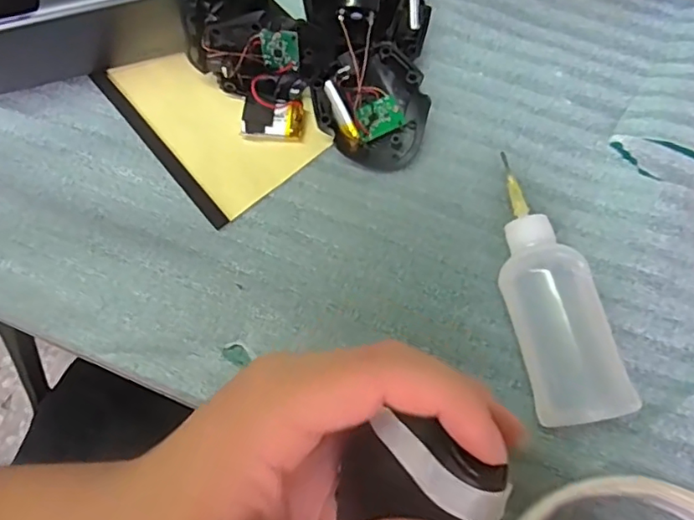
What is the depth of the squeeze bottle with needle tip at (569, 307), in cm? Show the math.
Opposite edges: (502, 152), (604, 420)
True size ≈ 12.5 cm
Size in the image = √((604 - 502)² + (420 - 152)²) = 287 px
Focal length ≈ 560 px
Depth = focal length · true size / size in the image = 560 · 12.5 / 287 = 24.4 cm
